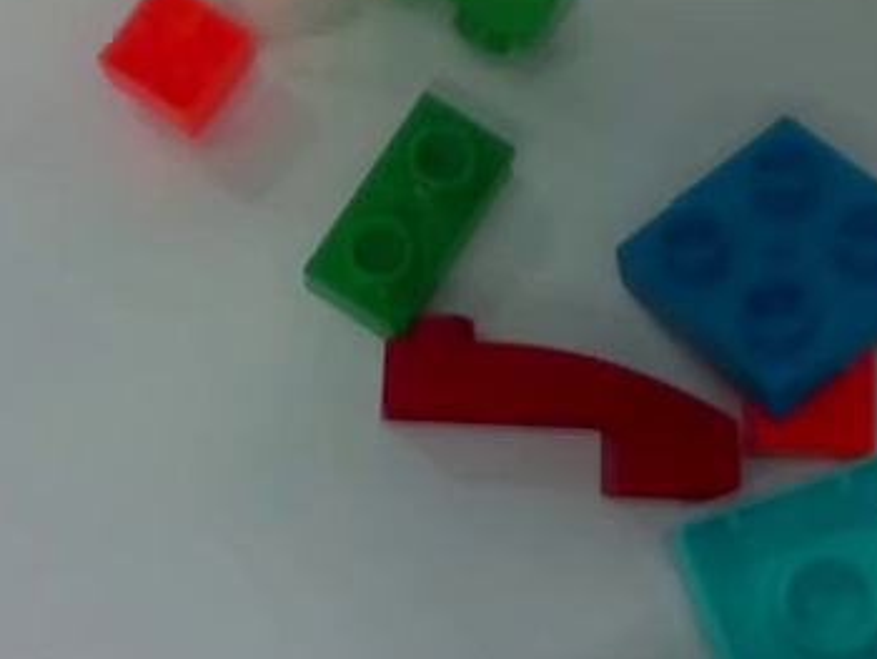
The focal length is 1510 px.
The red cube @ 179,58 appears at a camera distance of 21.5 centimeters.
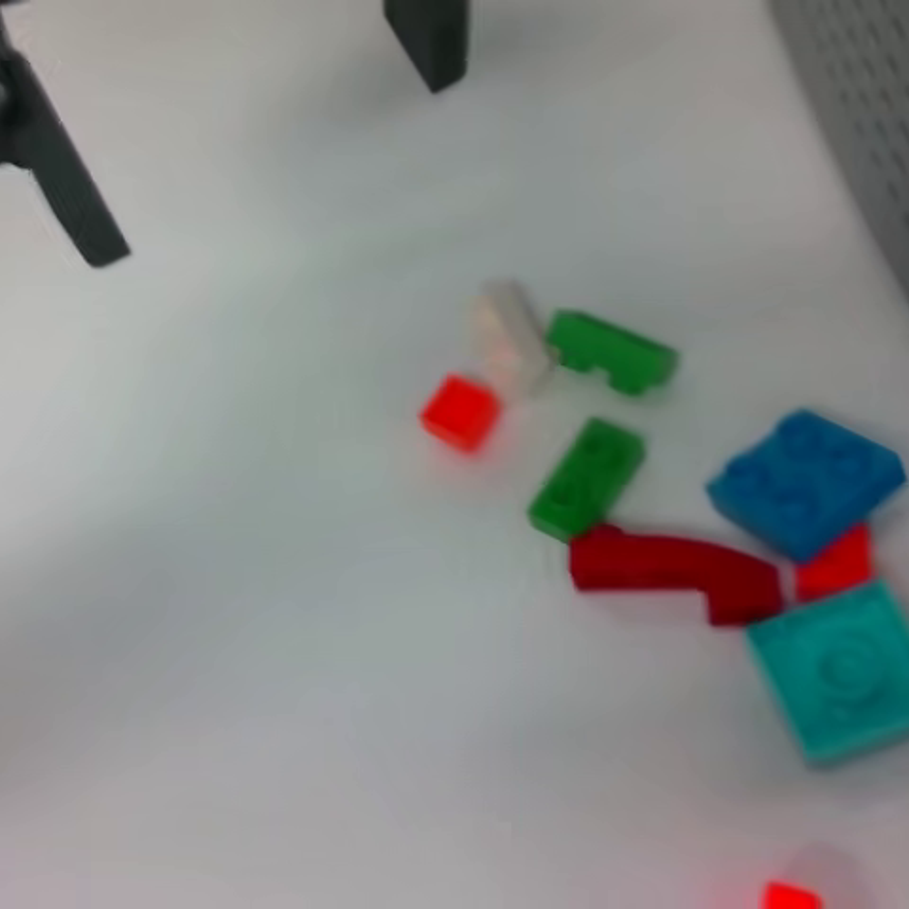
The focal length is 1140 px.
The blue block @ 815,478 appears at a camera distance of 26.9 centimeters.
